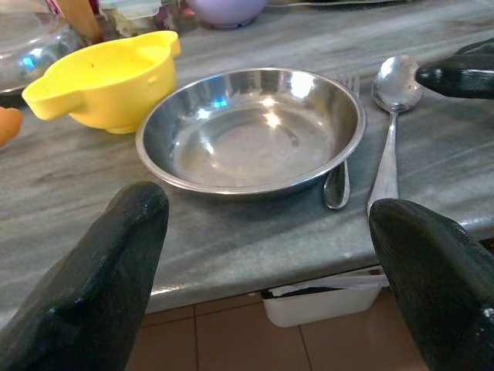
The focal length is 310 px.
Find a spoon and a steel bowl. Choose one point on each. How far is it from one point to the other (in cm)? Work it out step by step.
Spoon: at (397, 92), depth ≈ 26.3 cm
Steel bowl: at (255, 131), depth ≈ 25.0 cm
Difference in the image plane ≈ 12.5 cm
Depth difference = 26.3 − 25.0 = 1.3 cm
Distance = √(difference in the image plane² + depth difference²) = √(12.5² + 1.3²) = 12.6 cm
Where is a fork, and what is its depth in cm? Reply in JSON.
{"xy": [336, 185], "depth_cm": 20.1}
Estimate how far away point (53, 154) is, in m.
0.260
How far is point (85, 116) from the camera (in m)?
0.252
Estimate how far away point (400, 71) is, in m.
0.285
